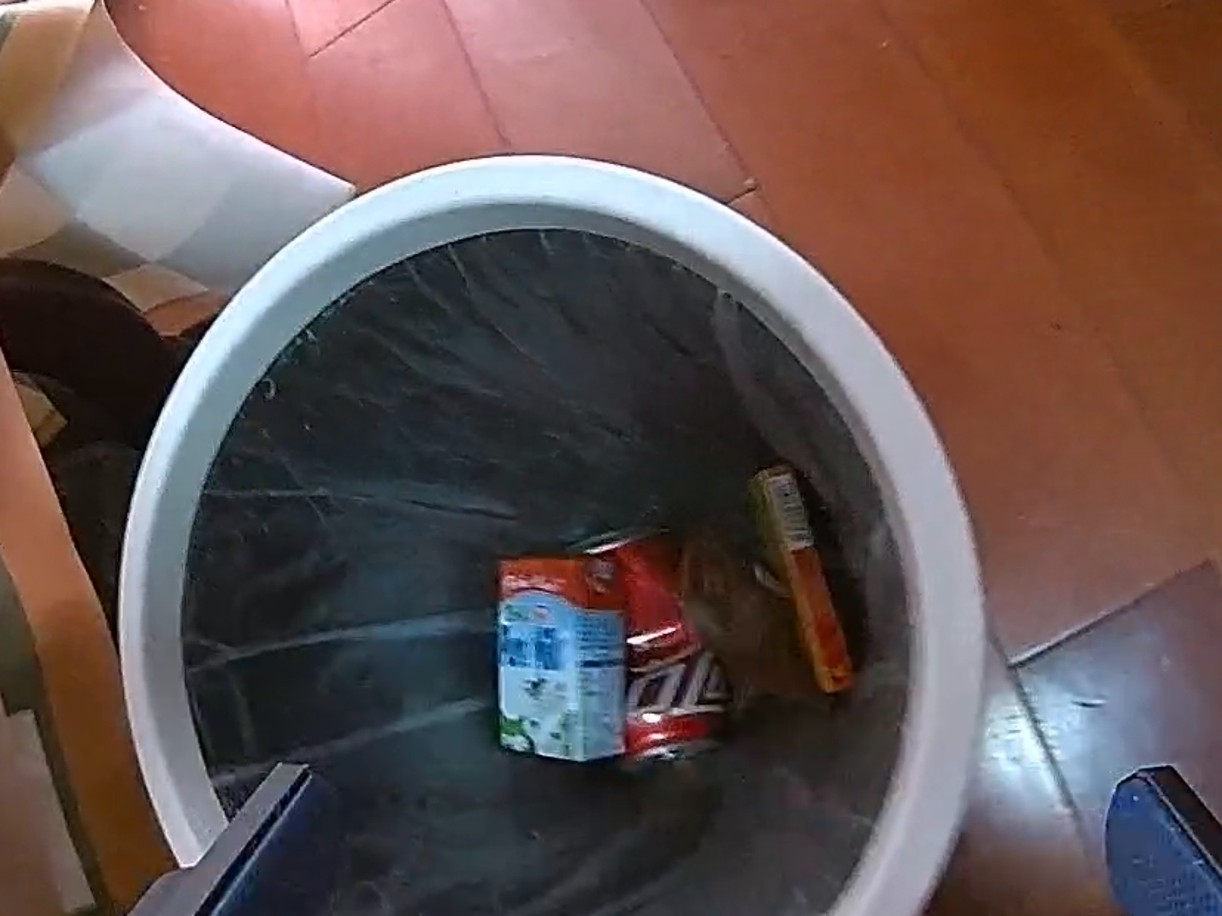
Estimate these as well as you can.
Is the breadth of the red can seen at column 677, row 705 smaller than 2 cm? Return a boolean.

False

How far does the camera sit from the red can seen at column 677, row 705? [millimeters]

404 mm

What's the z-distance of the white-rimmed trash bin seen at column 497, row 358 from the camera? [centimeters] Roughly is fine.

30 cm

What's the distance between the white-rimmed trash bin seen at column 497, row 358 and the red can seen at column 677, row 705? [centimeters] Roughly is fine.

18 cm

